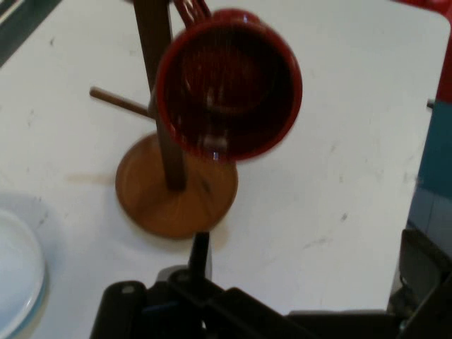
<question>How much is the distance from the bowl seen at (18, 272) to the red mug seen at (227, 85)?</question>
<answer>31.3 cm</answer>
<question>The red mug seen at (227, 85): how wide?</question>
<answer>10.0 cm</answer>
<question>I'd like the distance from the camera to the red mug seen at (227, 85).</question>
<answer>35.7 cm</answer>
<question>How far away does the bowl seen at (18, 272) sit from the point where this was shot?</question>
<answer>46.9 cm</answer>
